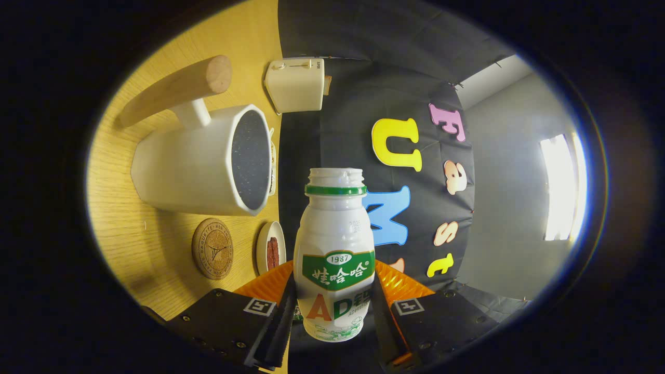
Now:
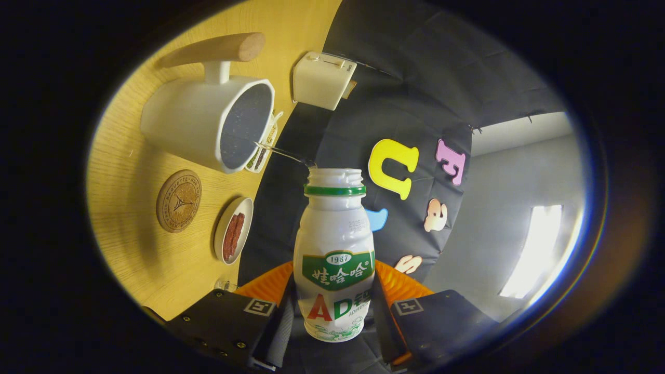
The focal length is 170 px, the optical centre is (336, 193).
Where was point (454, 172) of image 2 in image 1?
[455, 130]
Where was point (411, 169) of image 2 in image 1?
[415, 140]
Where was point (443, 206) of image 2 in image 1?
[459, 165]
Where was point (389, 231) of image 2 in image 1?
[417, 206]
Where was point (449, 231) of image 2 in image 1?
[473, 187]
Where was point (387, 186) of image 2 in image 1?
[399, 163]
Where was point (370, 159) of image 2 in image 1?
[372, 143]
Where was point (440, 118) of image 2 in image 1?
[420, 83]
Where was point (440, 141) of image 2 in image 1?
[431, 105]
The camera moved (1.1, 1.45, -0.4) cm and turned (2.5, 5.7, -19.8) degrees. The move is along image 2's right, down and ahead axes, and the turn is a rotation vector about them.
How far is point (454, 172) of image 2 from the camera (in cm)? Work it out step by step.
Match in image 1: (455, 130)
Lens distortion: too large to triangulate
Estimated depth ≈ 96.6 cm
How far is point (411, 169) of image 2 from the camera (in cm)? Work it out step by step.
Match in image 1: (415, 140)
Lens distortion: too large to triangulate
Estimated depth ≈ 86.4 cm
